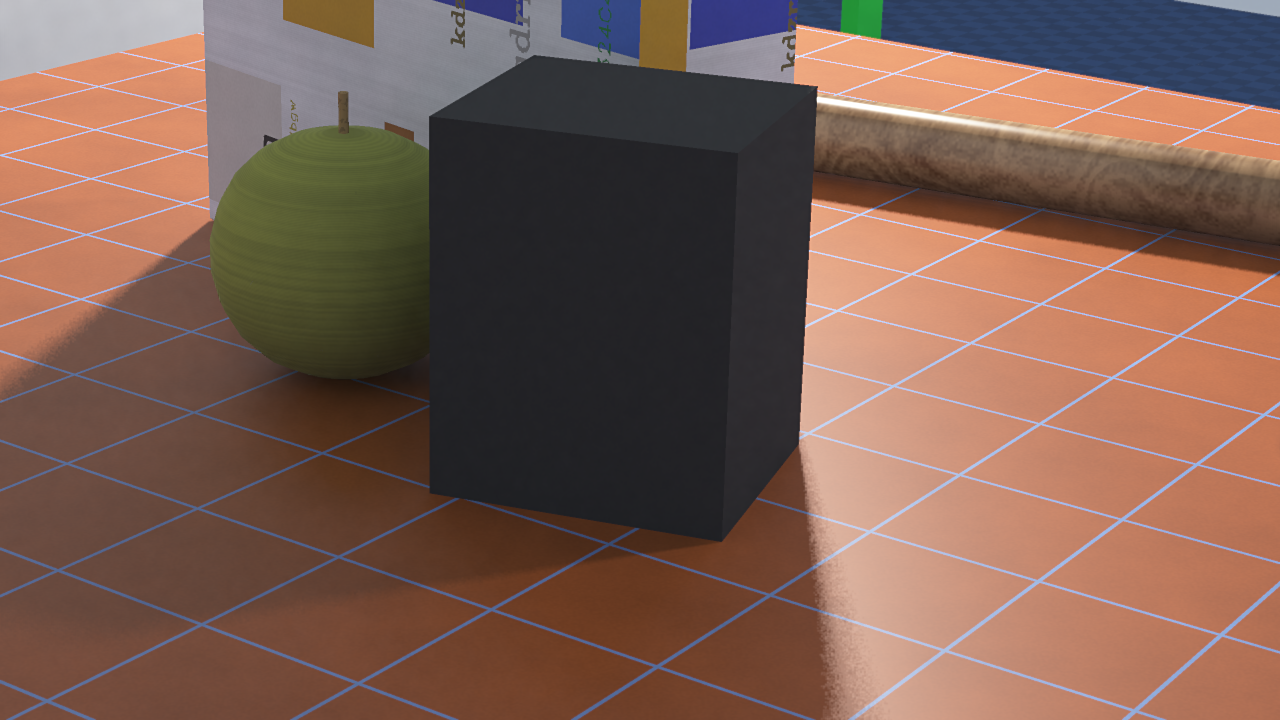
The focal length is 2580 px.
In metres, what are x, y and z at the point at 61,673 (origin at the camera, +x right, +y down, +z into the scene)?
(-0.111, 0.060, 0.493)

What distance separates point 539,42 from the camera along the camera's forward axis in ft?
2.082

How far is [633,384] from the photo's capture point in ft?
1.814

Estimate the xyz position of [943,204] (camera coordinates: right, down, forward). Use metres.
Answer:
(0.094, -0.048, 0.802)

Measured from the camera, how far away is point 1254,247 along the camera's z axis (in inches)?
30.28

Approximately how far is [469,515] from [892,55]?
0.466 meters

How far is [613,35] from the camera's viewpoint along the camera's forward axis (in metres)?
0.614

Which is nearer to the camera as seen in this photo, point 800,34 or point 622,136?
point 622,136

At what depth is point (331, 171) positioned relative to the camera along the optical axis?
0.616 meters

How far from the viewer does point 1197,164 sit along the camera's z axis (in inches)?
30.19

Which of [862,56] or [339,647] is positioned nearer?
[339,647]

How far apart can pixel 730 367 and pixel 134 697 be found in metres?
0.143

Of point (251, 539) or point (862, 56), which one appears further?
point (862, 56)

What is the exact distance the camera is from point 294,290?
61.2 cm

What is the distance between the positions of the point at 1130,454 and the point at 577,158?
16.2 centimetres

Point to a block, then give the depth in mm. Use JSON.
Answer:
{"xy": [618, 291], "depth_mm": 547}

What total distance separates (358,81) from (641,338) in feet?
0.588

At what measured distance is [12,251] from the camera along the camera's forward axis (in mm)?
733
